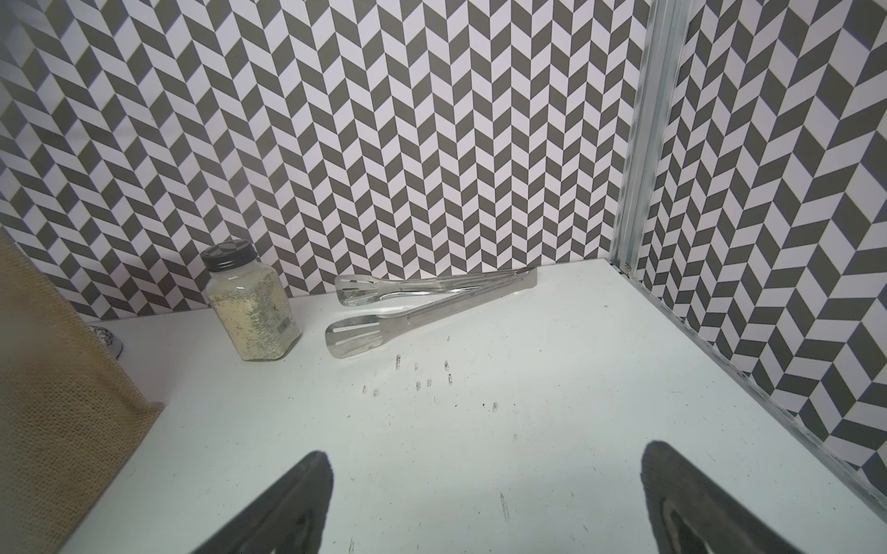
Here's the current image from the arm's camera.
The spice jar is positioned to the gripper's left.
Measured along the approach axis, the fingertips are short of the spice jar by 8.3 inches.
